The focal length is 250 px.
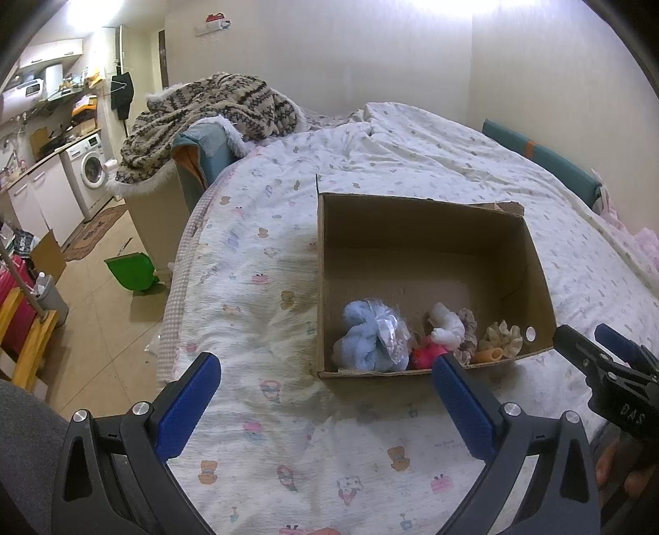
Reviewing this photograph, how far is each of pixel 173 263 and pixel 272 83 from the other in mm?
1255

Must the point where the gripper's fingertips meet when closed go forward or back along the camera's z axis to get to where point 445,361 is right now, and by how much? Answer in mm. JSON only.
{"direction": "back", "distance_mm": 34}

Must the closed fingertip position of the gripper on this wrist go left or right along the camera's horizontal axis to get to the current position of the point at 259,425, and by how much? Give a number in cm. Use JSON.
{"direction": "left", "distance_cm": 6.8}

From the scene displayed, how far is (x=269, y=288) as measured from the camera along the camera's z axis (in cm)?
35.2

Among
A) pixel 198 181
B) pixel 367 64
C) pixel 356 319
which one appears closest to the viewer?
pixel 356 319

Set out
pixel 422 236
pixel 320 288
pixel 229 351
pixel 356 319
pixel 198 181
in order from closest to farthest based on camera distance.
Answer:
pixel 320 288 → pixel 356 319 → pixel 229 351 → pixel 422 236 → pixel 198 181

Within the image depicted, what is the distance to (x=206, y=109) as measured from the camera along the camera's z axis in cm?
50.8

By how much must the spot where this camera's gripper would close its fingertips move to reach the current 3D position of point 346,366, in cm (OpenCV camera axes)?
(2.0, 5.0, 10.8)

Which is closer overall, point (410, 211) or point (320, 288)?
point (320, 288)

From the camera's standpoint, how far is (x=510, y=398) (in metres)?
0.23

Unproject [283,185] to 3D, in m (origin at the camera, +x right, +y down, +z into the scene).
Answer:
(-0.097, -0.211, 0.536)

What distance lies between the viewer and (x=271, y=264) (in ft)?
1.25

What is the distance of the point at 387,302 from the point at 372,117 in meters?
1.20

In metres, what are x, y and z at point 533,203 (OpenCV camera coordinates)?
(0.733, -0.272, 0.644)

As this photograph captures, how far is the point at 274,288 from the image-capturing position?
1.157ft

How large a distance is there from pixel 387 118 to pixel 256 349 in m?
1.35

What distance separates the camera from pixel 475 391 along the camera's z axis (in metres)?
0.07

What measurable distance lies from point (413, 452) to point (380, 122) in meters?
1.34

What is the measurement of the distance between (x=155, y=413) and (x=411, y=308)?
306 mm

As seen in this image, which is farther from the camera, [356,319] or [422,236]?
[422,236]

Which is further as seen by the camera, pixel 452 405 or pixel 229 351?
pixel 229 351

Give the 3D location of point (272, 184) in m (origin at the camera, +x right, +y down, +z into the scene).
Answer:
(-0.116, -0.207, 0.512)

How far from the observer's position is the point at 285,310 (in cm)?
33.1

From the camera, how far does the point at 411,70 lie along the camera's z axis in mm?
1193

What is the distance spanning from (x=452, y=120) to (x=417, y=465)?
2.04 m

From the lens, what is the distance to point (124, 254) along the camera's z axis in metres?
1.24

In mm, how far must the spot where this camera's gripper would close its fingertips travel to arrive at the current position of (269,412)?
151
